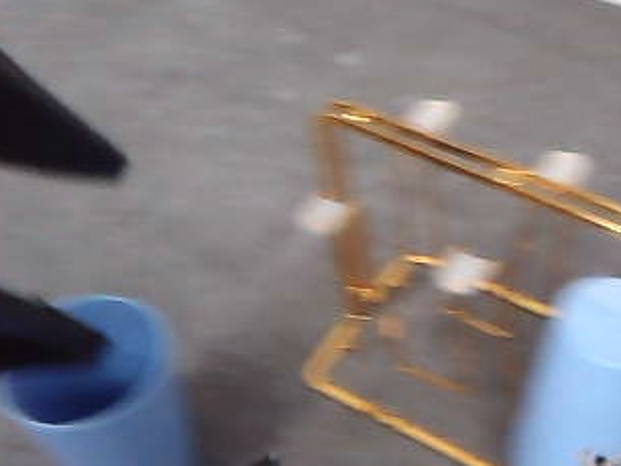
### Camera distance of the rack at column 518, row 287? Answer in centimetres. Round it. Just the number.
60

### Camera distance of the spot at column 304, row 277? Answer in centimetres. Round it. Just the number.
63

### Please report the distance between the lens and the spot at column 481, row 302. Answer in centimetres. Round it. Just the number.
59

### How far is the rack at column 518, row 287 to the spot at column 353, row 214? Answer in centimetres. Round it. Just the number.
18

### What is the depth value of the spot at column 353, row 214? Answer in centimetres. Round it. Just the number.
47

